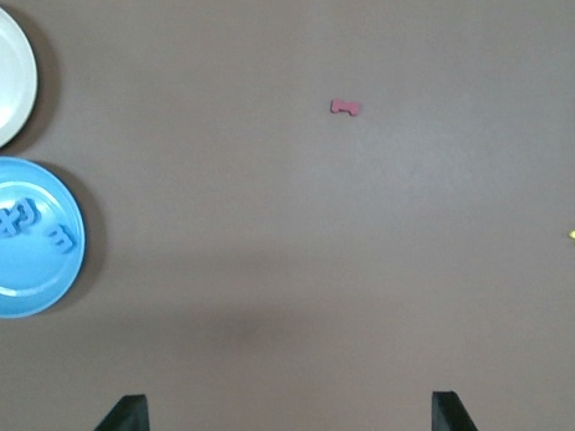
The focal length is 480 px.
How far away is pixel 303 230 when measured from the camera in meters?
0.61

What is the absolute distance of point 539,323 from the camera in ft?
1.92

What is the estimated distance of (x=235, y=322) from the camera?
626mm

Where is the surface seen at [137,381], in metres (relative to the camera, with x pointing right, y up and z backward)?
(-0.197, -0.220, -0.643)

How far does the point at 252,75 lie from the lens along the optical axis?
0.61 metres

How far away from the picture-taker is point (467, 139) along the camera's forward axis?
1.924ft

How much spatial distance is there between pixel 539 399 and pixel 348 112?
443 mm

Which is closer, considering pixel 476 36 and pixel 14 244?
pixel 476 36

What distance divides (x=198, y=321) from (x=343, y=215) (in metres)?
0.23

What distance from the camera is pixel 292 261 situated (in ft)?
2.02

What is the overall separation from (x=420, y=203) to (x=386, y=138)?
0.09 meters

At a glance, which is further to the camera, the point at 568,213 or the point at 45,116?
the point at 45,116

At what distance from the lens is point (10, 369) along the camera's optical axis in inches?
26.03

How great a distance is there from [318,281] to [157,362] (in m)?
0.24

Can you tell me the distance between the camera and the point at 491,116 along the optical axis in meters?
0.58

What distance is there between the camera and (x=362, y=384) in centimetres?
61.3

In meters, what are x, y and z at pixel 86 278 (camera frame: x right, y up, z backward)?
(-0.262, -0.083, -0.645)

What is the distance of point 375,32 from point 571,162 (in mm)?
293

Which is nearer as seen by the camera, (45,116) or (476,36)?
(476,36)

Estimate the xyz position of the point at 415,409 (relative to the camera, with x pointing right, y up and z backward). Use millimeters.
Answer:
(166, -252, -607)

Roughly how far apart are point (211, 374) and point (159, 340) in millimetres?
81
